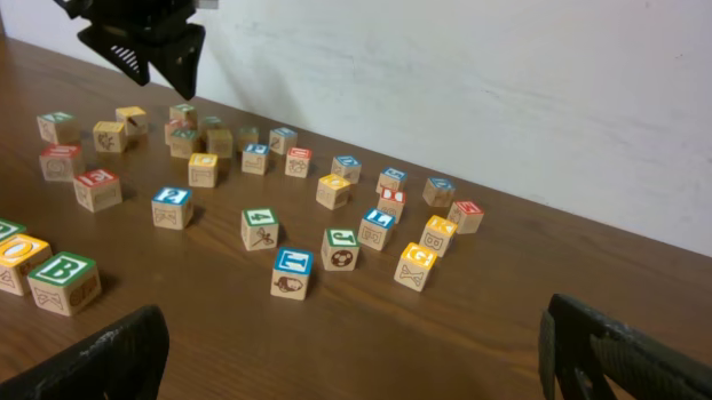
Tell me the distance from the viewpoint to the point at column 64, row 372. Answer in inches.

2.4 in

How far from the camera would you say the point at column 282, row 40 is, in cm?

61.4 cm

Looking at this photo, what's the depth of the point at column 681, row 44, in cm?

46.1 cm

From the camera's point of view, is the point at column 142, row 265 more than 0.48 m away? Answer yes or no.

No

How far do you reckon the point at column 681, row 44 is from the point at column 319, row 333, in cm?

54.9 cm

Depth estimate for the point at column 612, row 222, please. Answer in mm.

583 mm

